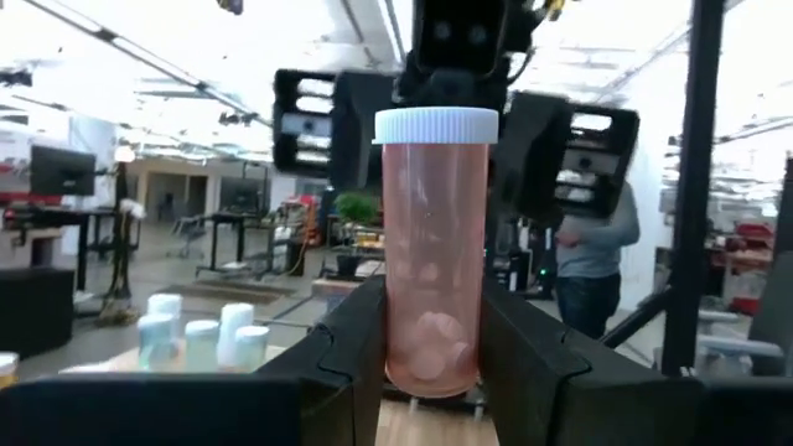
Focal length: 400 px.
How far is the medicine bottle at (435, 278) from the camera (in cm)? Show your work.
True size ≈ 6.3 cm
Edges: (435, 107), (435, 397)
Size in the image = 397 - 107 = 290 px
Distance = focal length × true size / size in the image = 400 × 6.3 / 290 = 8.7 cm
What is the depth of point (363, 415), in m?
0.065
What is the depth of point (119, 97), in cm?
486.3
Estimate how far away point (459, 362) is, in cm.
8.9
